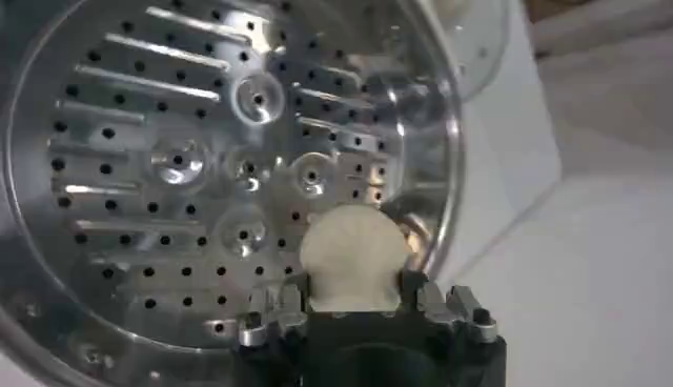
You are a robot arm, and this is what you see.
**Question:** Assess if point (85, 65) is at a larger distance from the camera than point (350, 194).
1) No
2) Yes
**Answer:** 1

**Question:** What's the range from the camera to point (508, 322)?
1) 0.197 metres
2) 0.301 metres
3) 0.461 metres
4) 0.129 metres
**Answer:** 3

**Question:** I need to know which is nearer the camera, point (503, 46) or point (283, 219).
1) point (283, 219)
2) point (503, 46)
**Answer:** 1

